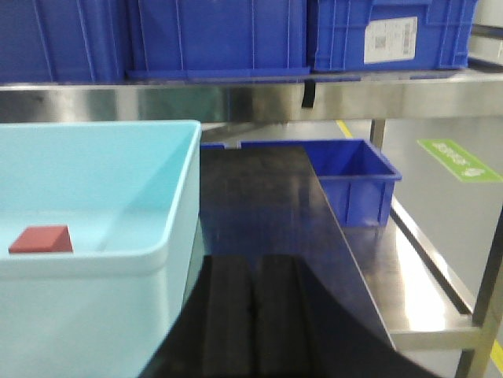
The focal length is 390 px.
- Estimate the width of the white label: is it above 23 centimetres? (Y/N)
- N
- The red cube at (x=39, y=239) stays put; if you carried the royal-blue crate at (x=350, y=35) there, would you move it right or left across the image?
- left
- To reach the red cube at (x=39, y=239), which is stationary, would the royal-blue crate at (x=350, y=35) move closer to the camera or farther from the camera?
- closer
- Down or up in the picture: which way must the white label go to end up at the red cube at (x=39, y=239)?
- down
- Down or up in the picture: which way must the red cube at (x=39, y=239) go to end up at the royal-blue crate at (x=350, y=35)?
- up
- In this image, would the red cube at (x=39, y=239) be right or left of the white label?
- left
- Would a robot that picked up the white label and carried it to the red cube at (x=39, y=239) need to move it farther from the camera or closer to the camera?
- closer
